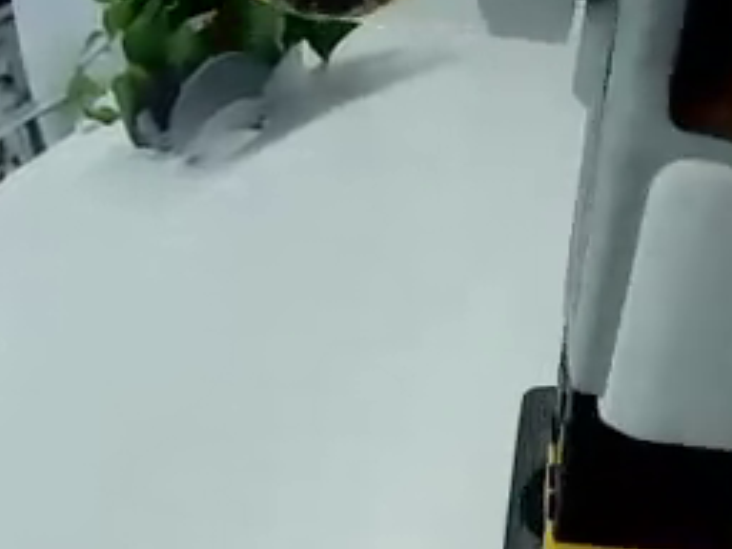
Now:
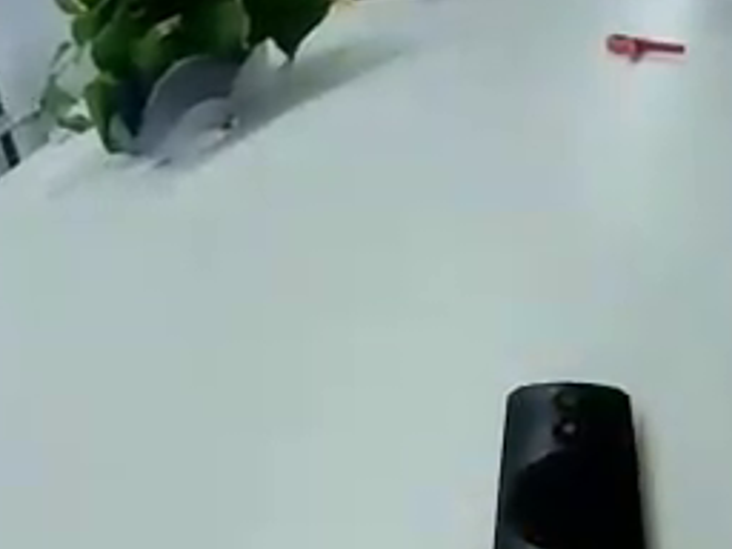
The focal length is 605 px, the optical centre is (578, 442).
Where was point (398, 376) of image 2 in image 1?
[440, 408]
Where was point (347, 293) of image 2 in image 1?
[384, 312]
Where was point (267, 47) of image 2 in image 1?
[302, 48]
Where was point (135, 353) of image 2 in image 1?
[155, 362]
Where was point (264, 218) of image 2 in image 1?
[296, 226]
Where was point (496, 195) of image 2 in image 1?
[541, 216]
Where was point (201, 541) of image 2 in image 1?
out of view
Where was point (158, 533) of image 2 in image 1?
out of view
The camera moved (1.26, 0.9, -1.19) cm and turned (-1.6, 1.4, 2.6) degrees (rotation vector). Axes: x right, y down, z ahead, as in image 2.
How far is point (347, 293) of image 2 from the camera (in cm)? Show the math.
Same point in image 1: (384, 312)
Lens distortion: too large to triangulate
Depth ≈ 24.4 cm
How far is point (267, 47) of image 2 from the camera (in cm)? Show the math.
Same point in image 1: (302, 48)
Lens distortion: too large to triangulate
Depth ≈ 47.4 cm
